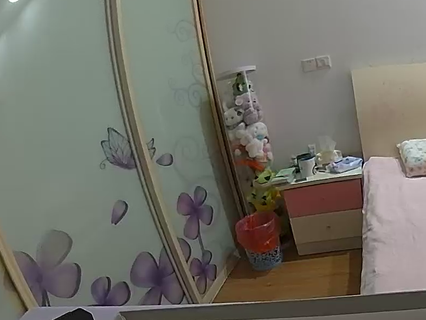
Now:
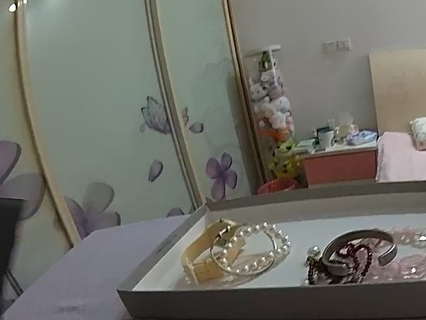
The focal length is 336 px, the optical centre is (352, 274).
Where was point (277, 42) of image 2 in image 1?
[252, 62]
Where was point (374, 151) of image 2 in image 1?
[359, 179]
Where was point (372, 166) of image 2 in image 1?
[358, 196]
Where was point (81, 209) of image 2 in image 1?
[34, 262]
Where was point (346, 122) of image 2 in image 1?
[328, 147]
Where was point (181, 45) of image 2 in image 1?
[147, 68]
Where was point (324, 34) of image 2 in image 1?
[302, 51]
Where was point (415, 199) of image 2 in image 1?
out of view
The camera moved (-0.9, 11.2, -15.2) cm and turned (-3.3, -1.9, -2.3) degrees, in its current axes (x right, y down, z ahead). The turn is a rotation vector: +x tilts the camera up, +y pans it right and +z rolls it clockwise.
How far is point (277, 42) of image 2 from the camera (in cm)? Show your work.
Match in image 1: (252, 62)
Lens distortion: too large to triangulate
Depth ≈ 179.2 cm
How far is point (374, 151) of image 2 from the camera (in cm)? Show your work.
Match in image 1: (359, 179)
Lens distortion: too large to triangulate
Depth ≈ 183.8 cm
